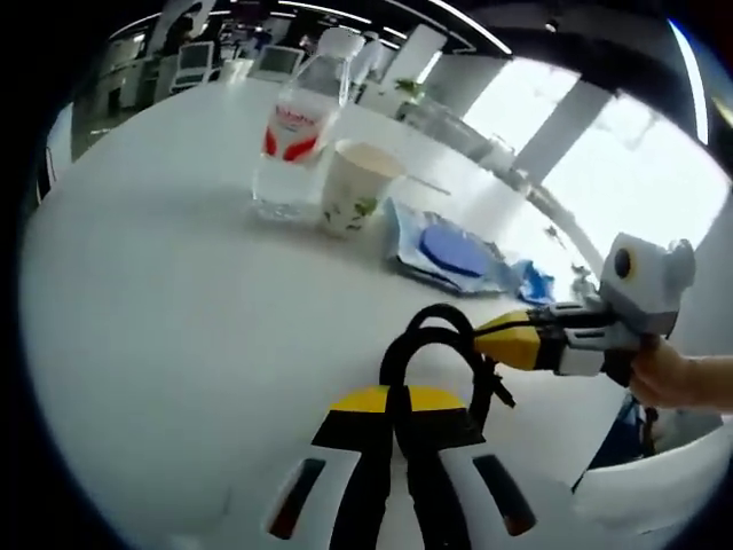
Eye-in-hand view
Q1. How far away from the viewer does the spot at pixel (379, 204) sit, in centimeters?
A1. ~21.5cm

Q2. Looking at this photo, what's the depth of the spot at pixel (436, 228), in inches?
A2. ~12.5in

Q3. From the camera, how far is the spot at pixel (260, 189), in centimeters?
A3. ~18.3cm

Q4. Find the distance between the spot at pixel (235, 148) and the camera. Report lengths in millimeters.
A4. ~246mm

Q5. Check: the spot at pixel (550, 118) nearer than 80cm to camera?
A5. no

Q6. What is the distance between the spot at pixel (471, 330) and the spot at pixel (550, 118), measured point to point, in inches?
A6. ~130.1in

